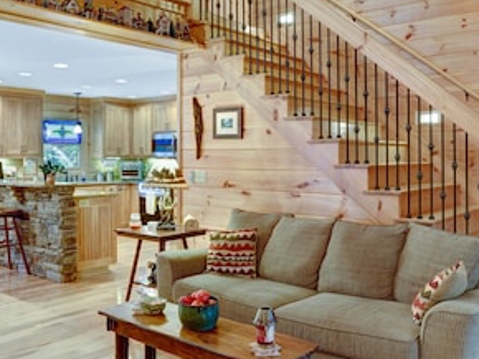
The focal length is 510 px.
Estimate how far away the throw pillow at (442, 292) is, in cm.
257.4
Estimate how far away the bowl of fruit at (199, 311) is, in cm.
251.4
